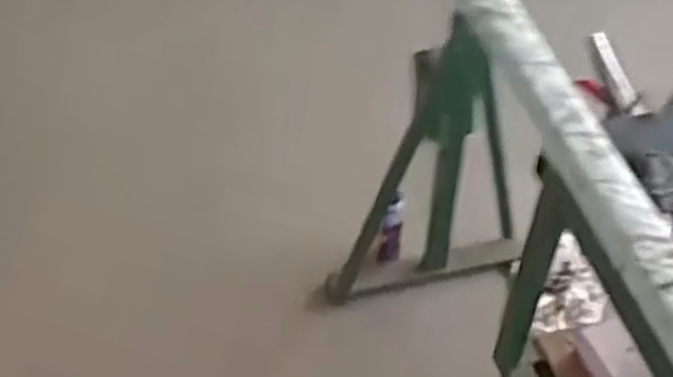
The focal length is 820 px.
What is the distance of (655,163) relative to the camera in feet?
3.762

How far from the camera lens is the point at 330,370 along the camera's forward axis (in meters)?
1.524

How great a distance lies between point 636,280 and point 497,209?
98.9 centimetres

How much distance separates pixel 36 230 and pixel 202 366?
0.333 m

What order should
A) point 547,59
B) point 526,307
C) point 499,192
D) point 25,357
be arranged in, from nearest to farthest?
1. point 25,357
2. point 547,59
3. point 526,307
4. point 499,192

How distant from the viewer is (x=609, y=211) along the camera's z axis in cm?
96.7

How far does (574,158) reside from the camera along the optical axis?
1017mm

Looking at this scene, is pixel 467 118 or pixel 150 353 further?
pixel 467 118

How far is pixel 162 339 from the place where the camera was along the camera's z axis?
927 mm

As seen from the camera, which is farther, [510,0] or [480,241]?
[480,241]

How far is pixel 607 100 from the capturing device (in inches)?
50.95

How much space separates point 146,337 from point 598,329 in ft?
3.193

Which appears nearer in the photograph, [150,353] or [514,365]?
[150,353]

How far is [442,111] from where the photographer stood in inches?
61.93

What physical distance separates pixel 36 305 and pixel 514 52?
76.1 centimetres

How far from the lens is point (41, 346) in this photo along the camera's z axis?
0.763 meters

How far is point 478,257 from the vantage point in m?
1.967

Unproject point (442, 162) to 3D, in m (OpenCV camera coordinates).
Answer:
(0.218, -0.054, 1.688)

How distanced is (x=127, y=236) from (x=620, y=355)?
40.56 inches

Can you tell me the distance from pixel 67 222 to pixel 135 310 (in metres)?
0.148

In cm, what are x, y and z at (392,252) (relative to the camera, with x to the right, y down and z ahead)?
(13.2, 15.4, 194.8)

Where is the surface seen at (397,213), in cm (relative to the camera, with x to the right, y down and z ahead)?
(14.3, 5.8, 192.5)

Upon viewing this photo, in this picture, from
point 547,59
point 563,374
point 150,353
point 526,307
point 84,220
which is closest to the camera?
point 84,220
